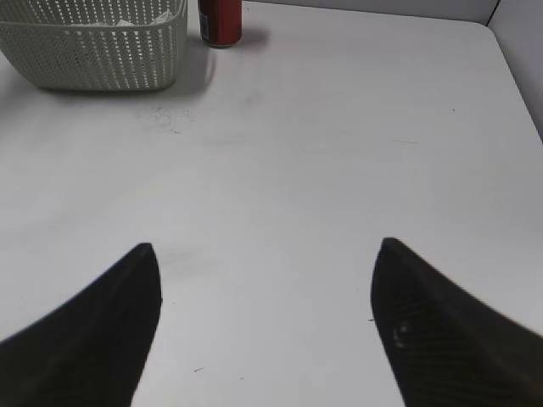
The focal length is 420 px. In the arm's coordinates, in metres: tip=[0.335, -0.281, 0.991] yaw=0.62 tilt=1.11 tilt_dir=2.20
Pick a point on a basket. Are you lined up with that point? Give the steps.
Basket: at (59, 54)
Spot straight below the gripper: below the picture
Error right in the picture ≈ -0.209 m
Error up in the picture ≈ 0.322 m
Picture right, in the arm's axes = (cos(yaw), sin(yaw)) = (cos(0.62), sin(0.62)) = (0.814, 0.581)
Picture up, in the arm's axes = (-sin(yaw), cos(yaw)) = (-0.581, 0.814)
Move = error right × picture right + error up × picture up = -0.209 × (0.814, 0.581) + 0.322 × (-0.581, 0.814) = (-0.357, 0.141) m
Goal = tip + move = (0.335, -0.281) + (-0.357, 0.141) = (-0.022, -0.140) m
Distance to move = √((-0.357)² + 0.141²) = 0.384 m
Lined up (within 0.02 m)? 0.384 ≥ 0.02, so no
